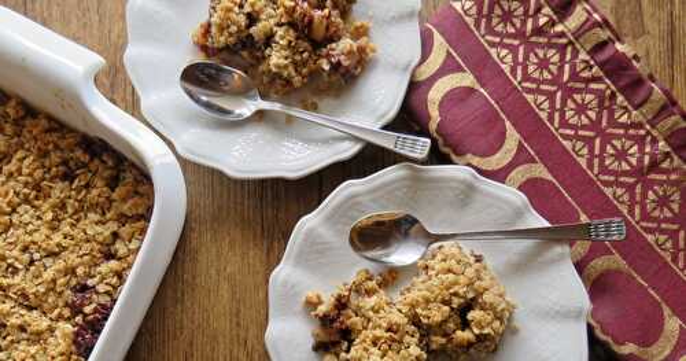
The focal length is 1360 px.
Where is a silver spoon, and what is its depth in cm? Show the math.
Position in the image: (417, 238)
Endpoints: (349, 240), (623, 229)
Size in pixels = sqrt((623 - 349)^2 + (240 - 229)^2) = 274 px
Physical size ≈ 13.9 cm
Depth = focal length * physical size / size in pixels = 1360 * 13.9 / 274 = 69.0 cm
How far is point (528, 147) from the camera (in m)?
0.701
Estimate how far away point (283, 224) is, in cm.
72.0
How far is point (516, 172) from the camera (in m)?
0.701
